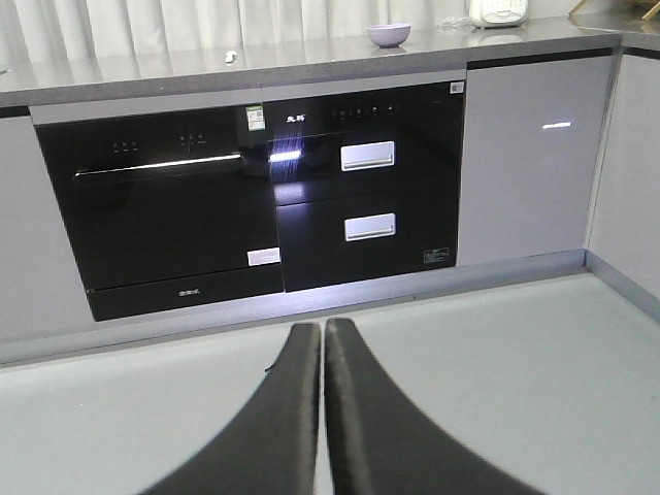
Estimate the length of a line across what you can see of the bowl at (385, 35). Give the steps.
Real size: about 11.3 cm
Edge pixels: (370, 37), (409, 34)
Apparent size = sqrt((409 - 370)^2 + (37 - 34)^2) = 39 px
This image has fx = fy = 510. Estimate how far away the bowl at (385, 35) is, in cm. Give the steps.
Distance from the camera = focal length * real size / apparent size = 510 * 11.3 / 39 = 147.8 cm
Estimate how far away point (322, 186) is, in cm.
150.8
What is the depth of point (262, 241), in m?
1.55
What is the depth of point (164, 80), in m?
1.30
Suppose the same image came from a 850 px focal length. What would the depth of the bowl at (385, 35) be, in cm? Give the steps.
Distance from the camera = focal length * real size / apparent size = 850 * 11.3 / 39 = 246.3 cm
